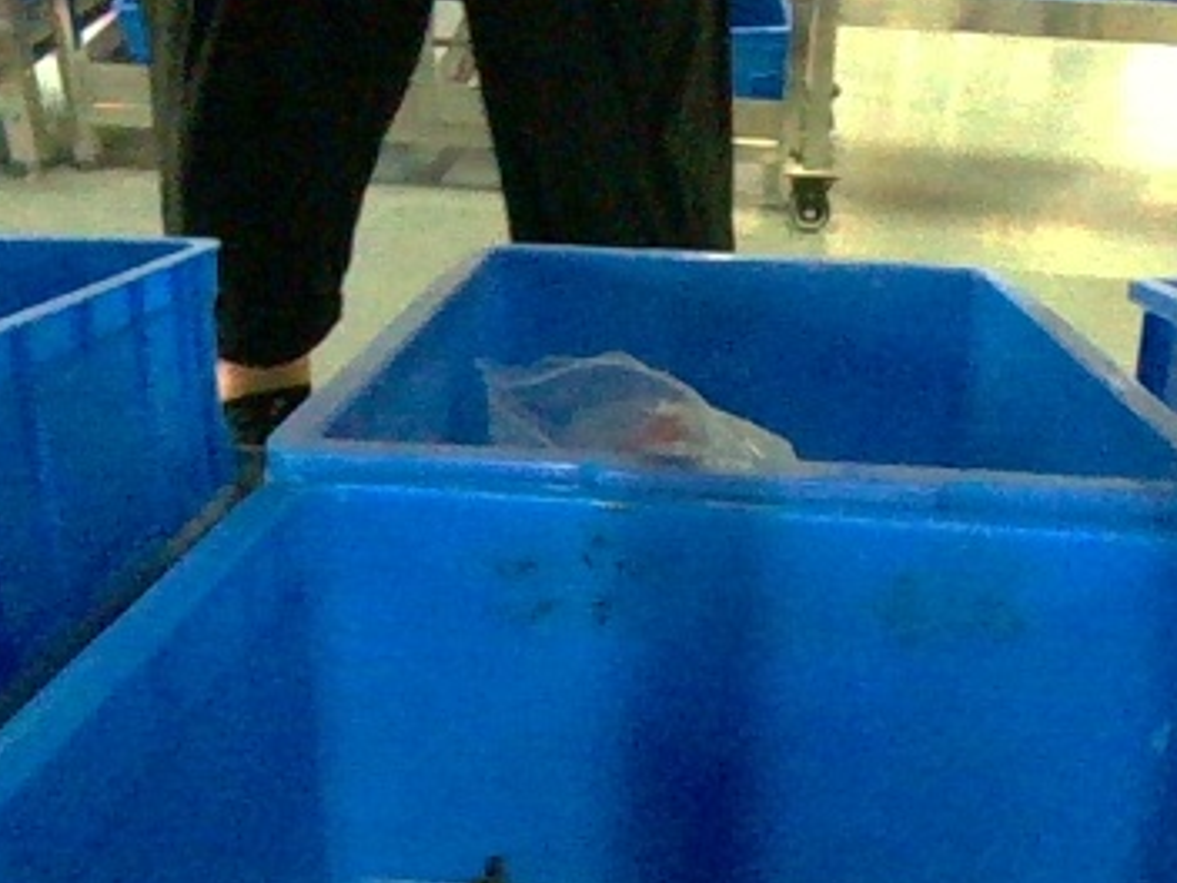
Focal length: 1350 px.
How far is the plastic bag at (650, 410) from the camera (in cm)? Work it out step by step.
Actual size ~ 13.1 cm
Endpoints: (487, 400), (741, 417)
Apparent size = sqrt((741 - 487)**2 + (417 - 400)**2) = 255 px
Depth = focal length * actual size / apparent size = 1350 * 13.1 / 255 = 69.4 cm
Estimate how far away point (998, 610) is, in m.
0.442
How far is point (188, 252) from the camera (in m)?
0.833
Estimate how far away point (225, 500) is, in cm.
88.2
